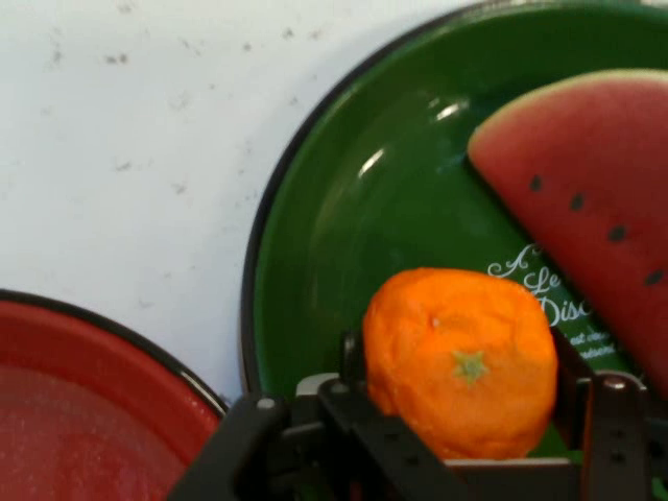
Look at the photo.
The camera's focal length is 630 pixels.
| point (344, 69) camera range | 25.8 cm |
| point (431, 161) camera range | 24.4 cm |
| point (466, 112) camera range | 24.6 cm |
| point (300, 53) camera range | 26.1 cm |
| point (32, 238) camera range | 24.6 cm |
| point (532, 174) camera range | 22.5 cm |
